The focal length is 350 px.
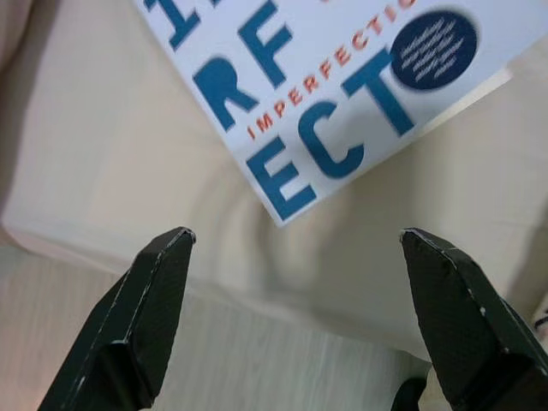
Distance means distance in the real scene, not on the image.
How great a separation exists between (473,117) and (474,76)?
0.033 meters

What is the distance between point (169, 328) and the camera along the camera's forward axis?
0.281 ft

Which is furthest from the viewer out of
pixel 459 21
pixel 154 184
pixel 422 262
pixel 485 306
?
pixel 154 184

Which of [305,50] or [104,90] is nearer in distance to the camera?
[305,50]

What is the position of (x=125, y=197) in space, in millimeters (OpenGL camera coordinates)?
(-104, 3, -237)

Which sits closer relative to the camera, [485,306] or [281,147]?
[485,306]

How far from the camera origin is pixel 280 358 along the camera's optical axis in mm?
701

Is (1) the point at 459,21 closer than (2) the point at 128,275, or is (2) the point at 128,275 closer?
(2) the point at 128,275

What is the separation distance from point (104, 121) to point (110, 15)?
0.233 ft

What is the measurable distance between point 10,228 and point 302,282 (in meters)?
0.212

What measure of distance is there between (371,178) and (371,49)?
0.067 meters

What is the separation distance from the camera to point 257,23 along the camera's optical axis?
197mm

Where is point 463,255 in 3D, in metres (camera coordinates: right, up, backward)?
(0.046, -0.013, -0.086)

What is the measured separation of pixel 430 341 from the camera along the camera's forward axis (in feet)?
0.300

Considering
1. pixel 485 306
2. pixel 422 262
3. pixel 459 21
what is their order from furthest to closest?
pixel 459 21, pixel 422 262, pixel 485 306

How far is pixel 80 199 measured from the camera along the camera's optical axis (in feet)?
0.809

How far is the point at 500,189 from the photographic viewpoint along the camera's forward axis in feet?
0.584

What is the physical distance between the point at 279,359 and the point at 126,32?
646 millimetres

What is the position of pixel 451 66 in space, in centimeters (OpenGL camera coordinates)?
(7.9, 6.1, -15.7)

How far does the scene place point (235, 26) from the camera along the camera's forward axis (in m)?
0.202

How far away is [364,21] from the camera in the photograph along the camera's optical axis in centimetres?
17.5

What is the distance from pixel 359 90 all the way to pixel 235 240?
0.381ft

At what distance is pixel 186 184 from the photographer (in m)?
0.226
